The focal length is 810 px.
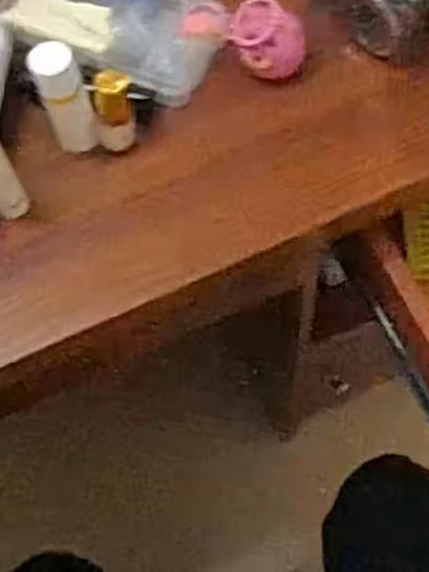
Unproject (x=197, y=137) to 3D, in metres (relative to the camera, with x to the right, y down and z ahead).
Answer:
(-0.010, -0.087, 0.471)

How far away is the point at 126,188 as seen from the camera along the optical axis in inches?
18.29

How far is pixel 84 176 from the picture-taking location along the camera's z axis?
46.1cm

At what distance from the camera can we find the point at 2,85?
0.454 metres

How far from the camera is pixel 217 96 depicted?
1.556ft

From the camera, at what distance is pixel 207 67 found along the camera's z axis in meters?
0.472

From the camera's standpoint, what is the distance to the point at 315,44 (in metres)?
0.475

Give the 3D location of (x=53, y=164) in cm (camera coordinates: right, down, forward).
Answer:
(-9.1, -6.9, 45.9)

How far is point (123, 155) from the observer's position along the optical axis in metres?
0.465

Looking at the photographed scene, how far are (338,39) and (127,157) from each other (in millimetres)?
143

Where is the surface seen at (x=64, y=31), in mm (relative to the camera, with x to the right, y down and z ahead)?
(-87, -148, 470)

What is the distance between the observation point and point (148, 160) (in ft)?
1.533

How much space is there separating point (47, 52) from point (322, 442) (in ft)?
2.675

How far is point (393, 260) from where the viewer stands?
484mm
